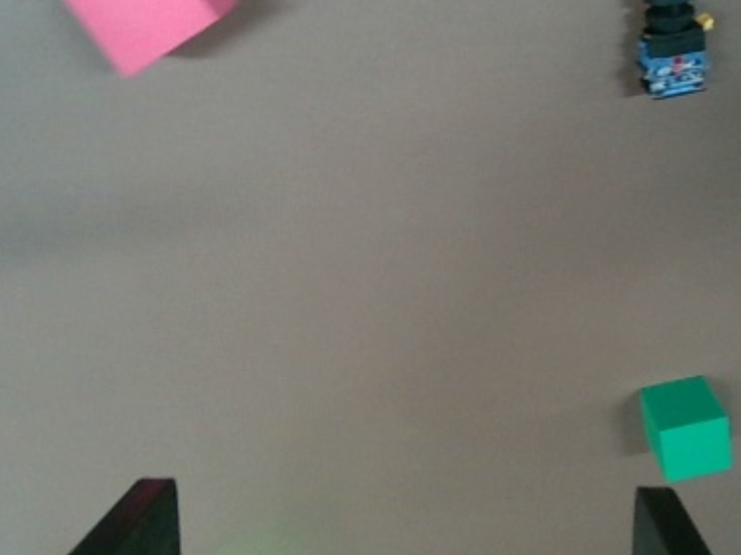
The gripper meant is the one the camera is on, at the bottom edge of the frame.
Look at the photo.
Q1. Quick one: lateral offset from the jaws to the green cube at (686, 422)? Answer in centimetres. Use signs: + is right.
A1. +17.1

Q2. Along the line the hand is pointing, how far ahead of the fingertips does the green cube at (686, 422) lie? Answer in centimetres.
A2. 36.8

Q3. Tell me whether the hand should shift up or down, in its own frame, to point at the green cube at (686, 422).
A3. down

